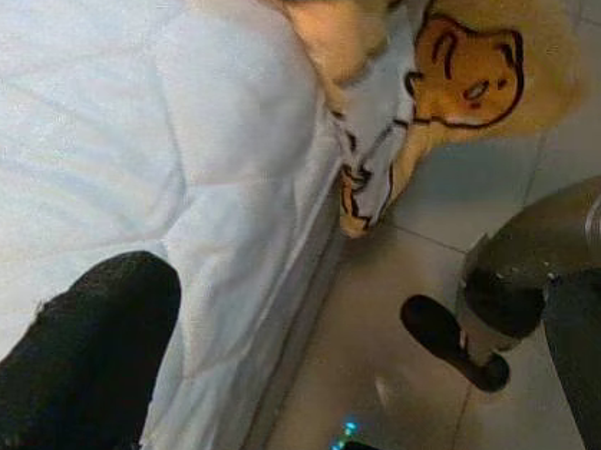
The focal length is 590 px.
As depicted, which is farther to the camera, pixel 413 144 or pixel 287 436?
pixel 287 436

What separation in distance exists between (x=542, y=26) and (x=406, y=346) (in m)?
0.507

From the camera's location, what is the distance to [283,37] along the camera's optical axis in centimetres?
37.0

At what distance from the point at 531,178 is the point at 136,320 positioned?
3.131 feet

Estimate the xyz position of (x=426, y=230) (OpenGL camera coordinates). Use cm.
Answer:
(19.8, -1.0, -91.7)

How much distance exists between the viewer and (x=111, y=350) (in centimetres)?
7.4

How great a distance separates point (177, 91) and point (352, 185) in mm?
180

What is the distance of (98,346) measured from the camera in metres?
0.072

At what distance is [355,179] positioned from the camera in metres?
0.466

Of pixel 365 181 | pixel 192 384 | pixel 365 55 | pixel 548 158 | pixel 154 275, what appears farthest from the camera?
pixel 548 158

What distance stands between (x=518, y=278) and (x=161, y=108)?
34.2 cm

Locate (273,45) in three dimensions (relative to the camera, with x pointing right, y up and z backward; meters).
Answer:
(-0.017, 0.111, -0.367)

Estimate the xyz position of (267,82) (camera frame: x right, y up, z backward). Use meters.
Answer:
(-0.020, 0.087, -0.364)

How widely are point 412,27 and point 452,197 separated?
498 millimetres

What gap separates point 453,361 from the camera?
83.7 cm

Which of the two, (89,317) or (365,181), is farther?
(365,181)

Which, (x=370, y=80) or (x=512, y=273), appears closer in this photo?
(x=370, y=80)

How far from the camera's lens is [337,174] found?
1.469 ft

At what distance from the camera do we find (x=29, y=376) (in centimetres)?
6.5

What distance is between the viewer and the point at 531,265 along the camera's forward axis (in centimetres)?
48.3

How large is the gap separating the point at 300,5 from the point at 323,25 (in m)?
0.018

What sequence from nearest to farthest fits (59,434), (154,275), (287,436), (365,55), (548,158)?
(59,434) < (154,275) < (365,55) < (287,436) < (548,158)

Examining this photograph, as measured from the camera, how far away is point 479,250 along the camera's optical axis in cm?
58.6
